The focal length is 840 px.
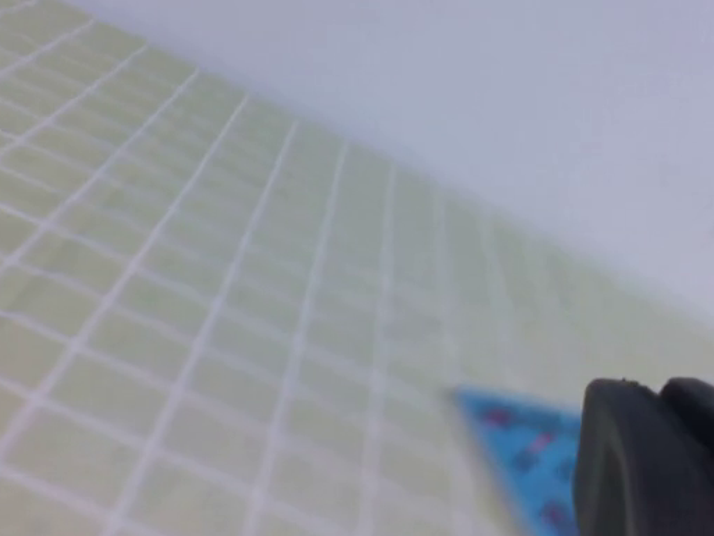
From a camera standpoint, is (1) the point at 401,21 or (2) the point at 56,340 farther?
(1) the point at 401,21

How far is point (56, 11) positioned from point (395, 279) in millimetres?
421

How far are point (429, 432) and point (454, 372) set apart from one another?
73 millimetres

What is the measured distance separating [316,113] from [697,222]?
36.8cm

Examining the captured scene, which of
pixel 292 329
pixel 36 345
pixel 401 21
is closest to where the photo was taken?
pixel 36 345

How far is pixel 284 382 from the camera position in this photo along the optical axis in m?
0.420

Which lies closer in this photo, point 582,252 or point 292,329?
point 292,329

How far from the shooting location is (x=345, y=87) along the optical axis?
77.5 centimetres

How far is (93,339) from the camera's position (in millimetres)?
384

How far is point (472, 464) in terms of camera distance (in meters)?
0.433

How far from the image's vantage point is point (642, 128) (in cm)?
76.2

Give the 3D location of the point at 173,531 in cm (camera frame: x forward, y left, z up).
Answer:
(30.9, 6.7, -9.6)

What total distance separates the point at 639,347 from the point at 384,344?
27.1 cm

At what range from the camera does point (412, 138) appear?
0.790 m

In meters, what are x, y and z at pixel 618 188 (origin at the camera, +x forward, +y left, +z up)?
(0.790, -0.241, 0.073)

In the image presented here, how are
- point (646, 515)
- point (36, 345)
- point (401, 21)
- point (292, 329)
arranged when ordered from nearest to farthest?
point (646, 515) → point (36, 345) → point (292, 329) → point (401, 21)

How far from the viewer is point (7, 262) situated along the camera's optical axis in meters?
0.405

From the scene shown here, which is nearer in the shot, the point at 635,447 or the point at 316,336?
the point at 635,447

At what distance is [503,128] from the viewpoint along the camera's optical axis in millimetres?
776

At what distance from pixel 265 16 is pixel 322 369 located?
0.423 meters

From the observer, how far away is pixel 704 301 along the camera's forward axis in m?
0.820

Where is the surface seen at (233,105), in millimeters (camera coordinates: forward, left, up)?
(746, 110, 144)

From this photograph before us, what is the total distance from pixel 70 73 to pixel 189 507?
1.432 ft
